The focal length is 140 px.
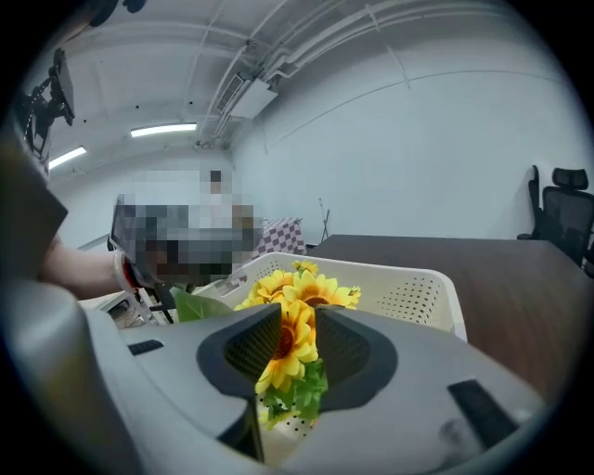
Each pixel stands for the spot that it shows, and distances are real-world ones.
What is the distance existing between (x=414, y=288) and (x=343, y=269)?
0.11 meters

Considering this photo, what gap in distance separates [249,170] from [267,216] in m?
1.22

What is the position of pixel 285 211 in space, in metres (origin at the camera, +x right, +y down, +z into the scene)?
(-0.257, -0.432, 2.714)

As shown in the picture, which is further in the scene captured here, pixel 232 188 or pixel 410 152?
pixel 232 188

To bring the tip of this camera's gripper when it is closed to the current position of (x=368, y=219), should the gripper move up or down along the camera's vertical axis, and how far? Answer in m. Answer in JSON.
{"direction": "up", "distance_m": 0.238}

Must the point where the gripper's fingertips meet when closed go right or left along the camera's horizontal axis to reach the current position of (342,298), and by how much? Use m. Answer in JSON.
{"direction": "right", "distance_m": 0.055}

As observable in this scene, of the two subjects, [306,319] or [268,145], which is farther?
[268,145]

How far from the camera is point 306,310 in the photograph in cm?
11.8

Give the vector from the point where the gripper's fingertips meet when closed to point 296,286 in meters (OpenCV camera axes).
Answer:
(0.005, 0.005, 0.044)

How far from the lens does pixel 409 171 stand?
1.15m

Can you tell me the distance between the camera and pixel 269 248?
1366mm

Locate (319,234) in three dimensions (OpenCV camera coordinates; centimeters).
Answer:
(35.6, 0.5, 232.7)

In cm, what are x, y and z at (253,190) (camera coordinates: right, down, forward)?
(-107.8, -104.6, 321.2)

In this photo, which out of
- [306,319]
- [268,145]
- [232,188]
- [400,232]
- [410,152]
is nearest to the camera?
[306,319]

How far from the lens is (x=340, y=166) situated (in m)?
1.68

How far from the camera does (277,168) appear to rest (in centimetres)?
245.2

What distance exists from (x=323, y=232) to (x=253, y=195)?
6.701 ft

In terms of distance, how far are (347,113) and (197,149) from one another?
369.7cm

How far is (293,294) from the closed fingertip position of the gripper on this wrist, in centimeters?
3.6

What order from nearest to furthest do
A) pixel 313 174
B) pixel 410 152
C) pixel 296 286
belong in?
pixel 296 286
pixel 410 152
pixel 313 174

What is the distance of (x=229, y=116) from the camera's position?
2158 millimetres

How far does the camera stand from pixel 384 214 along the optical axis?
1510mm

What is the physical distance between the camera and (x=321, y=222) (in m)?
2.21

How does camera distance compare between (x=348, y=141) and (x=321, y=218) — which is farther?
(x=321, y=218)

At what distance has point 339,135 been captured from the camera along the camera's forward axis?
1.52m

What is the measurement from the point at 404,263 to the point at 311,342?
42.7 centimetres

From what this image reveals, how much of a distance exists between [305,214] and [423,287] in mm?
2272
